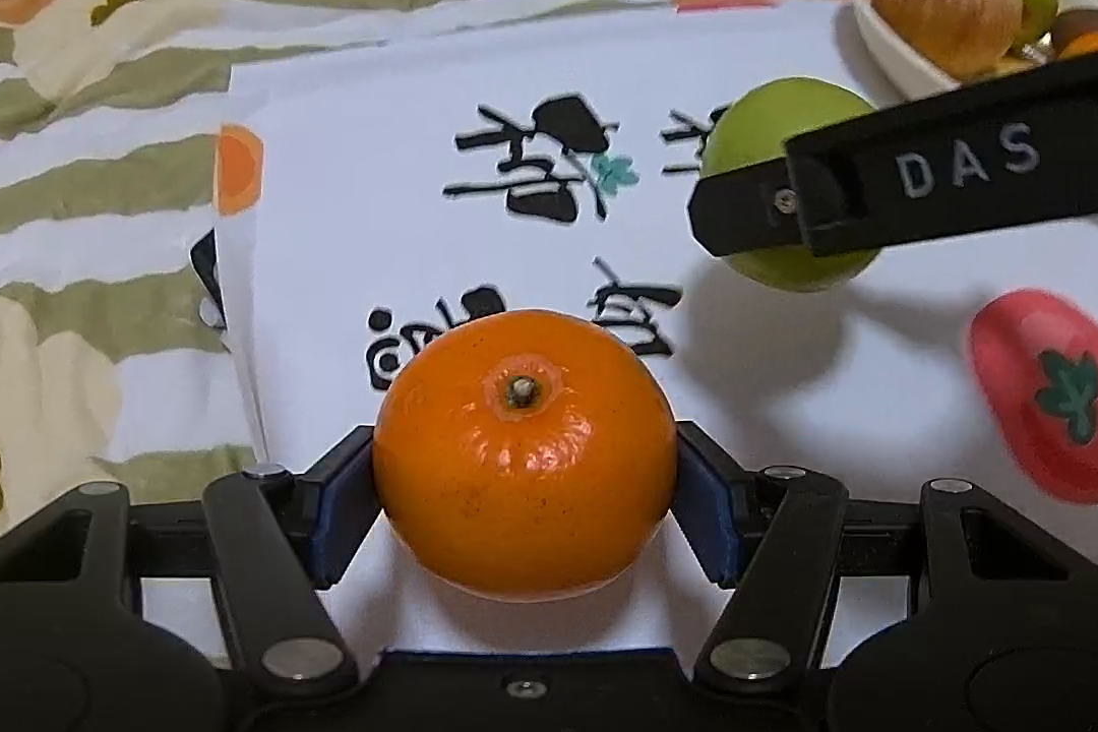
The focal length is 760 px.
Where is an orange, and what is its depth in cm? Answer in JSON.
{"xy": [525, 453], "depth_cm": 12.0}
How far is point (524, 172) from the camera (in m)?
0.275
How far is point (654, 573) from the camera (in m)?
0.175
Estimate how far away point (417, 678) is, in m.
0.060
